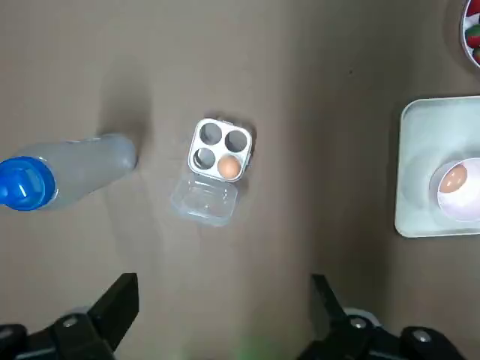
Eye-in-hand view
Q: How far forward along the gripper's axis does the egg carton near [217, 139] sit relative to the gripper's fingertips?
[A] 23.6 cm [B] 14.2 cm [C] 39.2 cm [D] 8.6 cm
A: C
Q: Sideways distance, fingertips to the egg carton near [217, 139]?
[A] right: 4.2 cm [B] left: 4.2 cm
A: B
